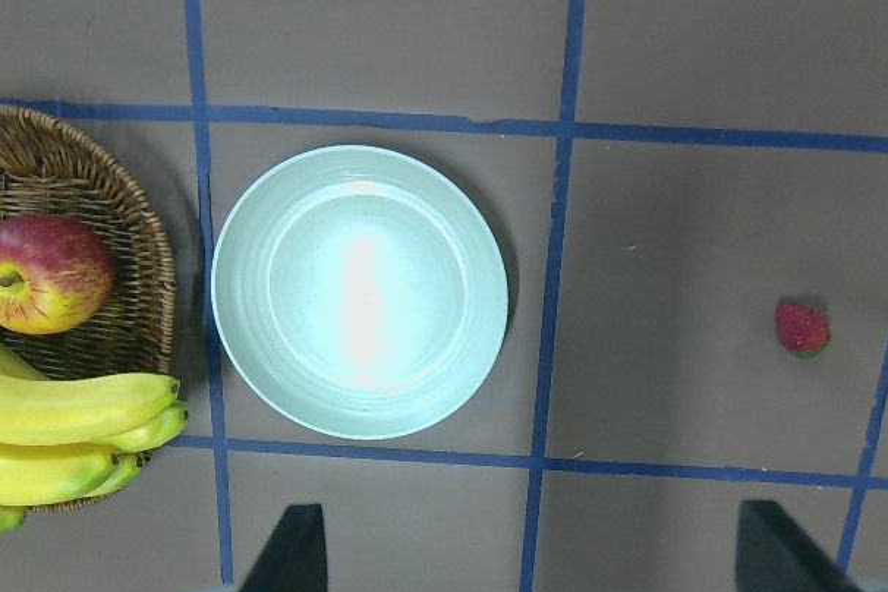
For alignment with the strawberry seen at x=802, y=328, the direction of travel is right.
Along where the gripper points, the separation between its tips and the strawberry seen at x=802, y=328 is 303mm.
